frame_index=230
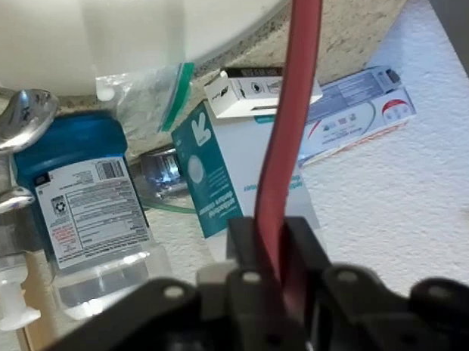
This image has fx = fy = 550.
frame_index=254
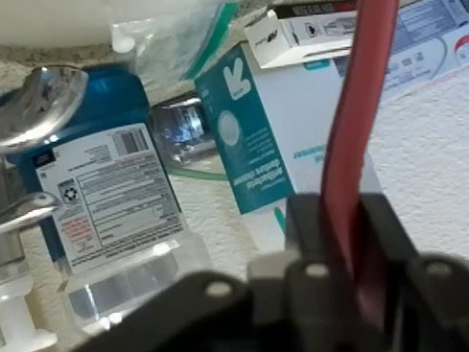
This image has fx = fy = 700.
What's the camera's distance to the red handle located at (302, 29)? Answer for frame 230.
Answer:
0.156 m.
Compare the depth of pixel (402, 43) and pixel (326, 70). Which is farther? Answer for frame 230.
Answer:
Pixel (402, 43).
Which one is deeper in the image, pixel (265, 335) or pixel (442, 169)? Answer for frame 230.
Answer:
Pixel (442, 169).
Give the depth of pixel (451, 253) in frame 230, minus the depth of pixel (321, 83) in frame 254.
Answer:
0.138 m.
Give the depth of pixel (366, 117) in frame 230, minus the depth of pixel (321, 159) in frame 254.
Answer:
0.112 m.
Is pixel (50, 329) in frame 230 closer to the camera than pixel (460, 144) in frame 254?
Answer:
Yes.
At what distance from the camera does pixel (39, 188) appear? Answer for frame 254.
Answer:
0.547 m.
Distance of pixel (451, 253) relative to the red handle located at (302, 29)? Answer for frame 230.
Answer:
0.766 m.
